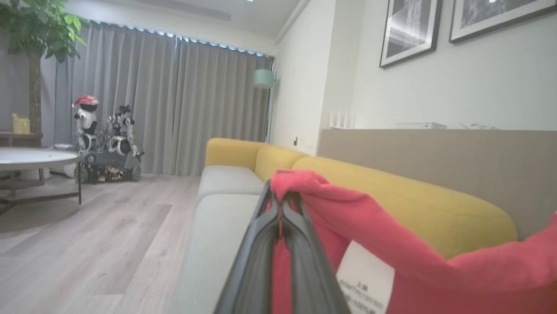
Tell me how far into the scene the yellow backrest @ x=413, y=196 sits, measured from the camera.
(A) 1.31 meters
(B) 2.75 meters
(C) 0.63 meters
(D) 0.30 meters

(C) 0.63 meters

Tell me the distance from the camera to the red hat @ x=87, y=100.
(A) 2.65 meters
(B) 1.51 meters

(A) 2.65 meters

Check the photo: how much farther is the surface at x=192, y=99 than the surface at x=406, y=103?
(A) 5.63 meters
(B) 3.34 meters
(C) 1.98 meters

(C) 1.98 meters

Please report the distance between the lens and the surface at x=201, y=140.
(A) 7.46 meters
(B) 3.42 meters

(B) 3.42 meters

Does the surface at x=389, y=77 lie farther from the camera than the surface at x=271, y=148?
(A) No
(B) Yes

(A) No

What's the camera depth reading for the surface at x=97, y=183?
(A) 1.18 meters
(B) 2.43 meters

(B) 2.43 meters

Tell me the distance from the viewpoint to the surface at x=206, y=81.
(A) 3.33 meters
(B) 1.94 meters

(A) 3.33 meters

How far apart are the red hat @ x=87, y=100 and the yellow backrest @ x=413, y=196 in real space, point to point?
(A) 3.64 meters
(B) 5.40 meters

(A) 3.64 meters

